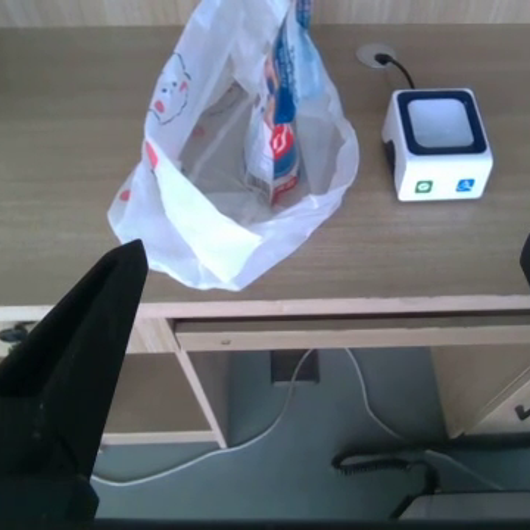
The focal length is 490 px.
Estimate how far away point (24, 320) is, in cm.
45.4
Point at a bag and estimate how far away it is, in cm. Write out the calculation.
Location: (214, 221)
Opposite edges: (149, 106), (351, 181)
Span in pixels = √((351 - 149)² + (181 - 106)²) = 215 px
Physical span ≈ 18.6 cm
Depth = focal length × physical span / span in pixels = 490 × 18.6 / 215 = 42.4 cm
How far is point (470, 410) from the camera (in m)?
0.895
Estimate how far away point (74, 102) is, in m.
0.589
